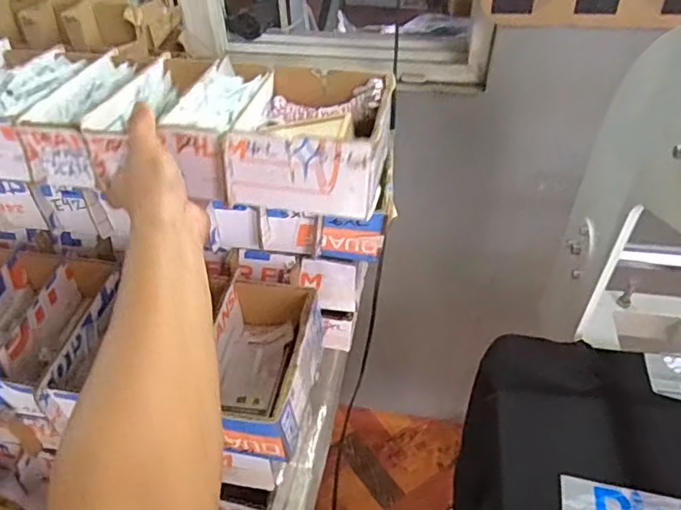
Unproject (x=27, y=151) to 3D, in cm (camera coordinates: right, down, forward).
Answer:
(-28.8, -9.6, 49.8)

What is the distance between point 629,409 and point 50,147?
655 mm

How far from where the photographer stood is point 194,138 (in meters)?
0.46

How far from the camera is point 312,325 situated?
542 mm

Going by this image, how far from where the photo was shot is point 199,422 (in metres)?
0.33

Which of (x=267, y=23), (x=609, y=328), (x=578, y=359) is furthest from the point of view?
(x=267, y=23)

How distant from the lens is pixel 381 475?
58.32 inches

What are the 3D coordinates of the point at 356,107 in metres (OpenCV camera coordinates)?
(0.015, -0.148, 0.551)

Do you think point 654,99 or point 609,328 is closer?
point 654,99

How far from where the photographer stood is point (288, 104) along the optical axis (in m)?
0.58

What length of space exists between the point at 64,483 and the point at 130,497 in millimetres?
35

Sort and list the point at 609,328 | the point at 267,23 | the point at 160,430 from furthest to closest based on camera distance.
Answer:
the point at 267,23
the point at 609,328
the point at 160,430

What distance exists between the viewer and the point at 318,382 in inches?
30.82

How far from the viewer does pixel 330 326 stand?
680 millimetres

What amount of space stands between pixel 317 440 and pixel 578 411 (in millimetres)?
319

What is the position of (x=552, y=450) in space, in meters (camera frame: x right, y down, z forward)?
(0.211, 0.195, 0.556)

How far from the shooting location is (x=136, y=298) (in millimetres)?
364

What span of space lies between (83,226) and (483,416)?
20.18 inches

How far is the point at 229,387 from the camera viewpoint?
1.817 feet

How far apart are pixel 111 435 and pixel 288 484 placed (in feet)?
1.39

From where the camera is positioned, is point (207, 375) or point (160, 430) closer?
point (160, 430)

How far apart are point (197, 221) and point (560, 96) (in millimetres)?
590

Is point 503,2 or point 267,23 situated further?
point 267,23
